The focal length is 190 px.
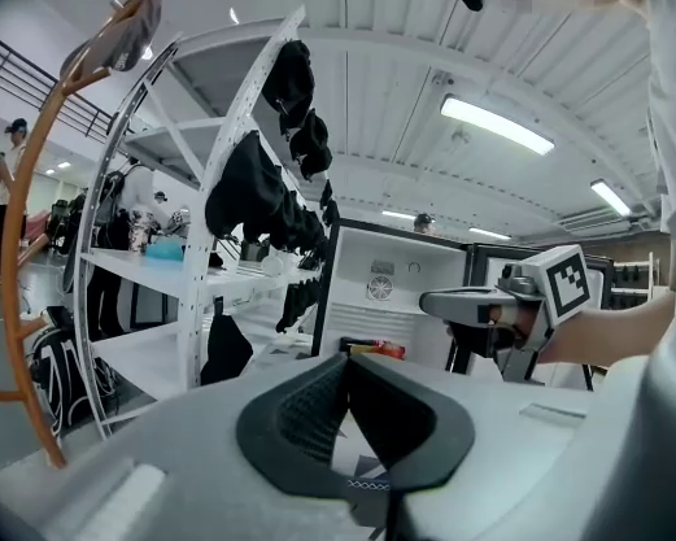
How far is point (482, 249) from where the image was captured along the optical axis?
451 millimetres

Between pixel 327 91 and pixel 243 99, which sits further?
pixel 327 91

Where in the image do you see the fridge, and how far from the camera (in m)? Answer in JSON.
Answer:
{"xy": [380, 295], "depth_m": 0.706}

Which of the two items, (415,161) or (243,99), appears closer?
(243,99)

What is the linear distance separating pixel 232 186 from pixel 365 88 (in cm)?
203.1

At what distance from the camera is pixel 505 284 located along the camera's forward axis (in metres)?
0.195

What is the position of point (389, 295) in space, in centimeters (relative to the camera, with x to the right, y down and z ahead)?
(19.1, 9.3, 70.9)

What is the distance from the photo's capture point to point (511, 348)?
161mm

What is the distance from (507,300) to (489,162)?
3163 mm

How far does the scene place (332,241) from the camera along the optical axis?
49.2 cm

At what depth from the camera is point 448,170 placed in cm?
260.9

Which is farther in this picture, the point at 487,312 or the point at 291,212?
the point at 291,212

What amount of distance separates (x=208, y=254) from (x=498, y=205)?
4551 millimetres

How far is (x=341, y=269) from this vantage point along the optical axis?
69.5 centimetres

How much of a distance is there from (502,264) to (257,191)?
24.20 inches

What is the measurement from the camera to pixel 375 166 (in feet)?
9.217

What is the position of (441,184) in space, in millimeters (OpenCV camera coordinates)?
(1800, -1486, 2959)

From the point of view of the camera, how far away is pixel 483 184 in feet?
8.872

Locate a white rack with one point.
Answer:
(126, 267)
